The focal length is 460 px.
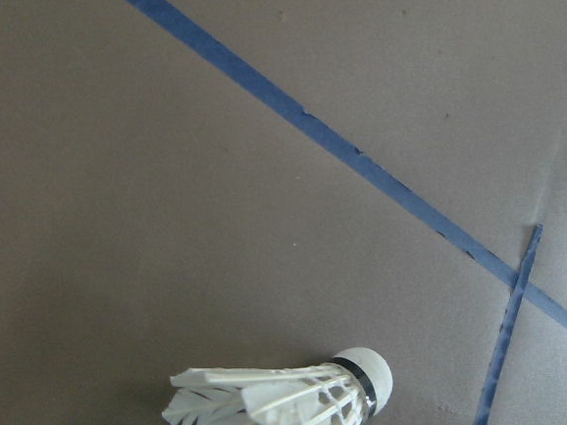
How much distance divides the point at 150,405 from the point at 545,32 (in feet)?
1.080

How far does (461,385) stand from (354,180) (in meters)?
0.130

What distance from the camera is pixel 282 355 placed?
0.200m

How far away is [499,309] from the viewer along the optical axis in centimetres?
27.2

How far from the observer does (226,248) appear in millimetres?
190

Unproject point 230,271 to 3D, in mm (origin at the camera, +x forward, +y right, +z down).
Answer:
(190, -22, 24)

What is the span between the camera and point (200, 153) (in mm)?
188

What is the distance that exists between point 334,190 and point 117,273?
103mm

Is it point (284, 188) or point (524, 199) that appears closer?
point (284, 188)

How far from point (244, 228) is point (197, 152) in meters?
0.037

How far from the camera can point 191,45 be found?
0.621 ft

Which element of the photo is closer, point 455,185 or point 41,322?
point 41,322

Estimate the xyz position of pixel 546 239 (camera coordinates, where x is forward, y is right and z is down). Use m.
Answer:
(0.298, 0.171, 0.017)

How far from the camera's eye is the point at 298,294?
0.205 meters

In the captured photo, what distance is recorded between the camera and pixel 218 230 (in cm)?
18.9

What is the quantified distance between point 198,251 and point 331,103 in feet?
0.313

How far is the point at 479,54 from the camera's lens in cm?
27.7

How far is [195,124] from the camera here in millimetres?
187

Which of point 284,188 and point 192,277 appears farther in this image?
point 284,188

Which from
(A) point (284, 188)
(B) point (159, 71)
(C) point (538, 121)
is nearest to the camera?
(B) point (159, 71)

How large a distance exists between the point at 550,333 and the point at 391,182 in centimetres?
15.9

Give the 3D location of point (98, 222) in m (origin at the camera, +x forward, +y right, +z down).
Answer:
(0.167, -0.067, 0.004)

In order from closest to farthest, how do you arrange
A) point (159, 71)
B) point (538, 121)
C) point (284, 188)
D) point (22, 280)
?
point (22, 280) → point (159, 71) → point (284, 188) → point (538, 121)
